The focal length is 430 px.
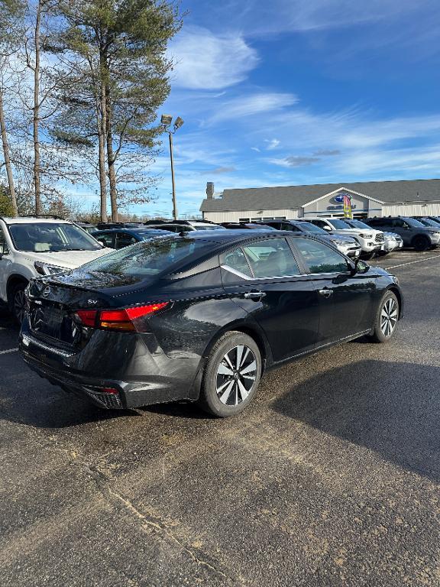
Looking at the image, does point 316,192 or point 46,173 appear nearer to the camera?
point 46,173

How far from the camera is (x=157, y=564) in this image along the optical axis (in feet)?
7.02

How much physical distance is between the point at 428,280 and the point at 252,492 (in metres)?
11.0

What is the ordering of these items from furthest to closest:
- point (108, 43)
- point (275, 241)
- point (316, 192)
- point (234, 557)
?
point (316, 192)
point (108, 43)
point (275, 241)
point (234, 557)

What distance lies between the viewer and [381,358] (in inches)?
205

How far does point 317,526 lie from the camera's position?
239cm

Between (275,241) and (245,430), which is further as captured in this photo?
(275,241)

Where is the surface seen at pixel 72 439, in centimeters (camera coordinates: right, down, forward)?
(-115, 114, 337)

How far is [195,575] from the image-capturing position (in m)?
2.06

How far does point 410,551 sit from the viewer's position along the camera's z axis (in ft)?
7.22

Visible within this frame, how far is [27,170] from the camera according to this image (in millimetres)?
22672

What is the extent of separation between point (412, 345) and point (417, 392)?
1719mm

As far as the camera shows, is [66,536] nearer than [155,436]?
Yes

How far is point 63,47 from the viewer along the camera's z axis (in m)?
21.6

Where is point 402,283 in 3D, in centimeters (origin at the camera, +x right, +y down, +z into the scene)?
(478, -25, 1137)

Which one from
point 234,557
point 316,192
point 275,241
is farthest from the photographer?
point 316,192

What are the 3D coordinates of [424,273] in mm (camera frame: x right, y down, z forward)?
(6443, -638, 13656)

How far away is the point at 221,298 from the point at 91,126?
2281cm

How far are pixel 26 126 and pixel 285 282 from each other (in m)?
22.3

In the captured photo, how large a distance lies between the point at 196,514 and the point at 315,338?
240 centimetres

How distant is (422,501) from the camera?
2584 millimetres

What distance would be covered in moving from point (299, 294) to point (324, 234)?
1318 cm

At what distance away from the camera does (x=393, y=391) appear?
166 inches
